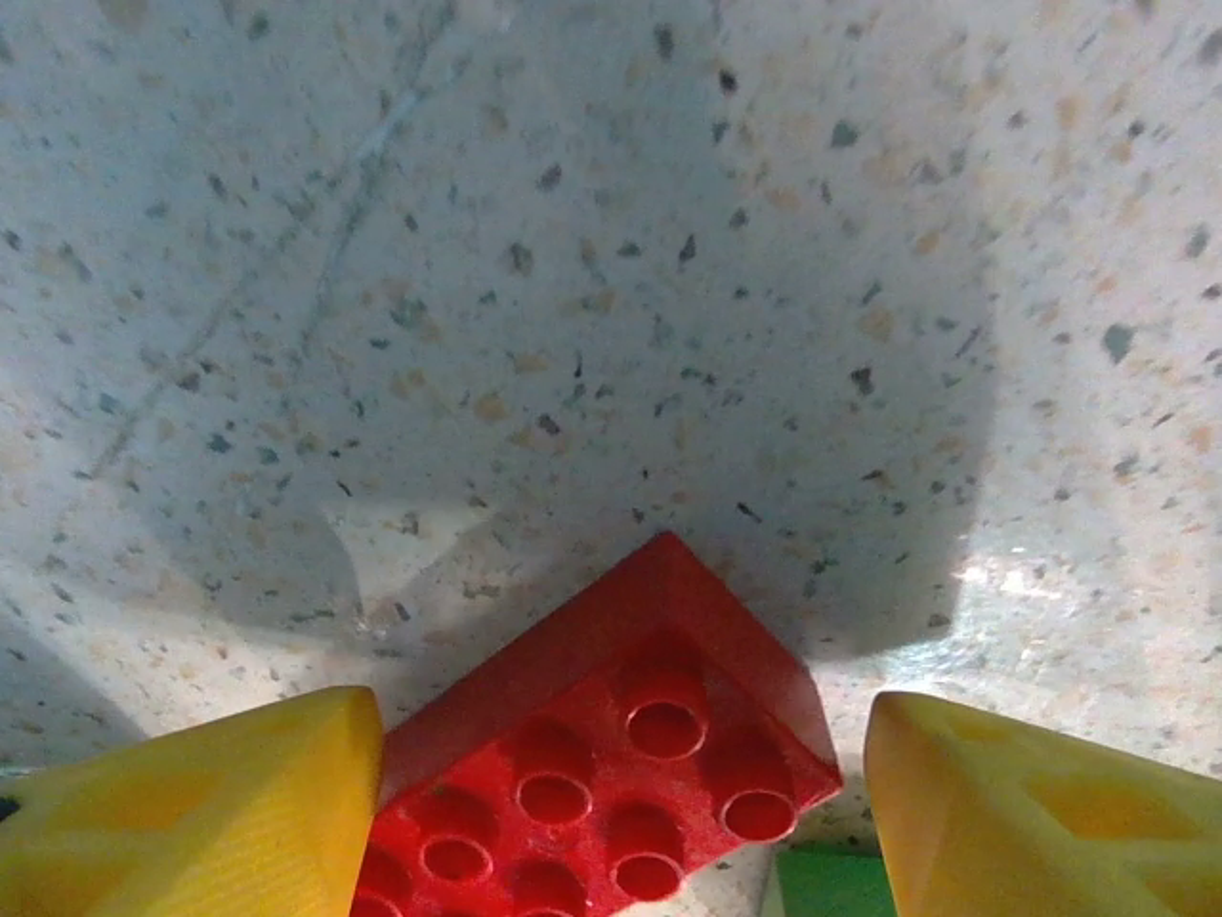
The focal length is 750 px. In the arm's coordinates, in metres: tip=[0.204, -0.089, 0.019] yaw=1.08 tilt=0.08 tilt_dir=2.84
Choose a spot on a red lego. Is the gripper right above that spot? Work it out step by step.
Red lego: pixel (611, 765)
Going straight down, the gripper lands at: (620, 730)
Error right in the image ≈ -0.001 m
Error up in the image ≈ 0.002 m
Image right, in the arm's axes = (cos(yaw), sin(yaw)) = (cos(1.08), sin(1.08)) = (0.471, 0.882)
Image up, in the arm's axes = (-sin(yaw), cos(yaw)) = (-0.882, 0.471)
Move = error right × image right + error up × image up = -0.001 × (0.471, 0.882) + 0.002 × (-0.882, 0.471) = (-0.002, 0.000) m
New position = tip + move = (0.204, -0.089) + (-0.002, 0.000) = (0.202, -0.089) m
Length of the move = √((-0.002)² + 0.000²) = 0.002 m
Lined up (within 0.02 m)? 0.002 < 0.02, so yes
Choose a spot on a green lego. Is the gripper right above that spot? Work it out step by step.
Green lego: pixel (831, 883)
Going straight down, the gripper lands at: (620, 730)
Error right in the image ≈ 0.030 m
Error up in the image ≈ -0.031 m
Image right, in the arm's axes = (cos(yaw), sin(yaw)) = (cos(1.08), sin(1.08)) = (0.471, 0.882)
Image up, in the arm's axes = (-sin(yaw), cos(yaw)) = (-0.882, 0.471)
Move = error right × image right + error up × image up = 0.030 × (0.471, 0.882) + (-0.031) × (-0.882, 0.471) = (0.041, 0.012) m
New position = tip + move = (0.204, -0.089) + (0.041, 0.012) = (0.245, -0.077) m
Length of the move = √(0.041² + 0.012²) = 0.043 m
Lined up (within 0.02 m)? 0.043 ≥ 0.02, so no
